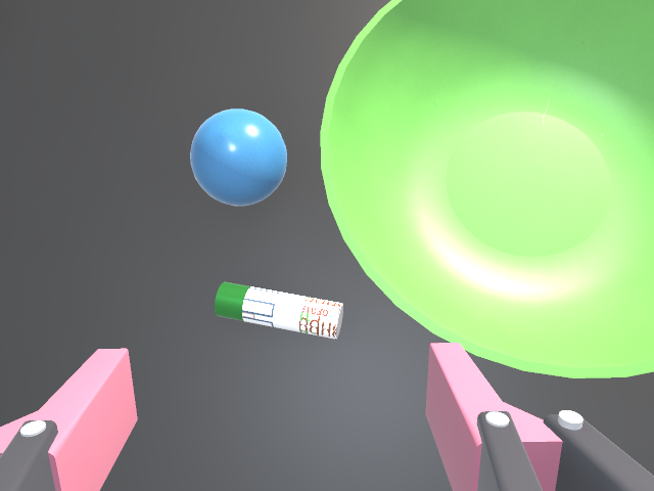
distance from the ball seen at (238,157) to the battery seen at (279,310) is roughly six centimetres
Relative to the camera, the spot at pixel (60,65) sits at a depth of twenty-six centimetres.
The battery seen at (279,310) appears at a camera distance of twenty centimetres.
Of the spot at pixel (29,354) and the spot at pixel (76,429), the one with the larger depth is the spot at pixel (29,354).
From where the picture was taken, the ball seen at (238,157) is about nineteen centimetres away.
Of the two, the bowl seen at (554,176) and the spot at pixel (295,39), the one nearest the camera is the bowl seen at (554,176).
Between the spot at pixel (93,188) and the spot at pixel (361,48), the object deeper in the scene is the spot at pixel (93,188).
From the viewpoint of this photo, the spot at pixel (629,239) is twenty centimetres away.
